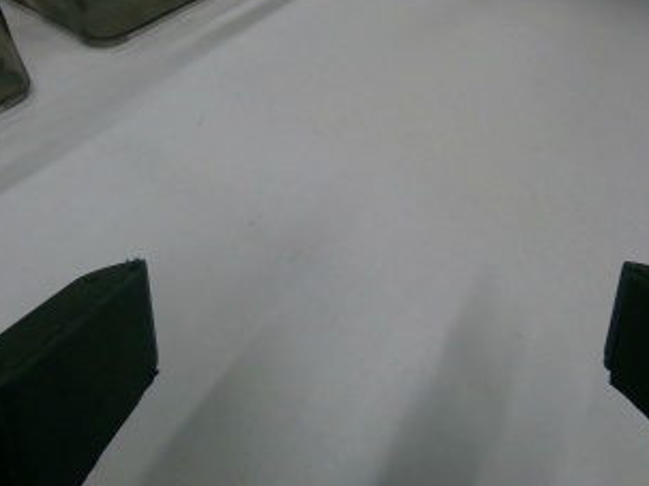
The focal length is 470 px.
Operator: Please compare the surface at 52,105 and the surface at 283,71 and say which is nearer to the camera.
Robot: The surface at 52,105.
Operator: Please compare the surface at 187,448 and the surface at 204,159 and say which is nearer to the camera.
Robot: The surface at 187,448.
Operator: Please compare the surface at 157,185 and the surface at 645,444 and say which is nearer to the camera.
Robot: The surface at 645,444.
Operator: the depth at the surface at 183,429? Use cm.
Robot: 11.3 cm.
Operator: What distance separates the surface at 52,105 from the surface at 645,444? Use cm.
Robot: 22.1 cm.
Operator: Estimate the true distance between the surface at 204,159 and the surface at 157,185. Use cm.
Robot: 1.9 cm.
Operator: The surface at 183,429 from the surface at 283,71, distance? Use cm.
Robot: 15.1 cm.
